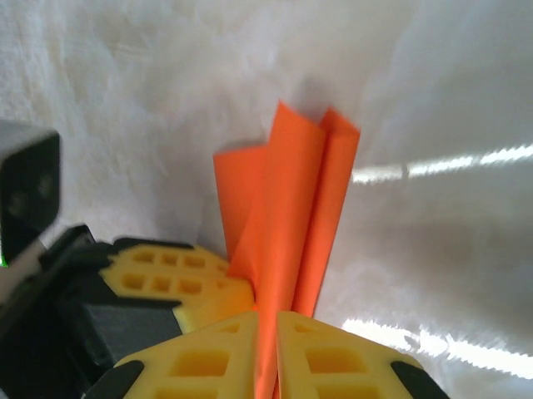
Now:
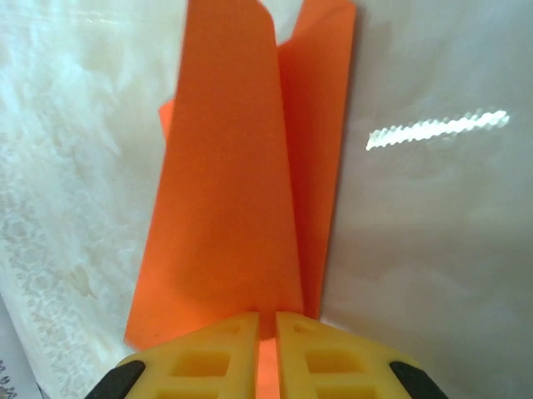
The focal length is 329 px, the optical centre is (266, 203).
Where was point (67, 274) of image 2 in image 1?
hidden
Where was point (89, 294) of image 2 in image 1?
hidden
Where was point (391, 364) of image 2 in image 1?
on the gripper
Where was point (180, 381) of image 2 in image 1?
on the gripper
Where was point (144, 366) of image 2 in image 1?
on the gripper
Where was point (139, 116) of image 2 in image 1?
[186, 149]
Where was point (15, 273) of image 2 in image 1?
hidden
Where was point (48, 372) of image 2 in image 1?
hidden
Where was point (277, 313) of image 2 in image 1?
moved
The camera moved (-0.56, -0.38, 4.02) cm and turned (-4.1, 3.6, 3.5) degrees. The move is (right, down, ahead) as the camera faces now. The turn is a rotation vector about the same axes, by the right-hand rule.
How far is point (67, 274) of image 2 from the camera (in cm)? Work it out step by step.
In image 1: hidden, so can't triangulate
Depth by eye ≈ 26.0 cm
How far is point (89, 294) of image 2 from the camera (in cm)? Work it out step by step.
In image 1: hidden, so can't triangulate
Depth by eye ≈ 23.8 cm
